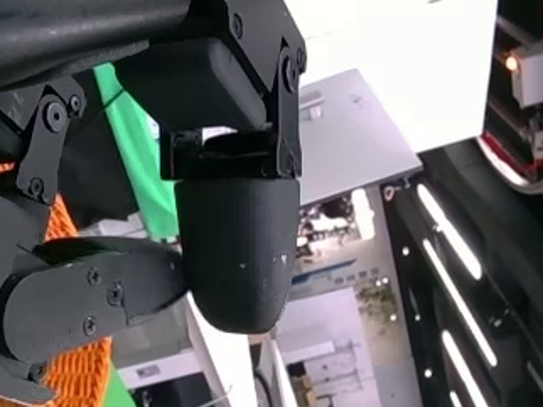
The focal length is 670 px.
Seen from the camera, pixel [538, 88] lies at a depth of 187.0 in.
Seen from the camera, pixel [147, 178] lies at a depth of 41.3 in.
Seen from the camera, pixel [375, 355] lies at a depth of 237.4 in.
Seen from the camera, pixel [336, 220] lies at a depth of 234.1 in.
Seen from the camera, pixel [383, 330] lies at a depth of 237.2 in.
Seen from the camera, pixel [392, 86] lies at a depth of 93.3 in.
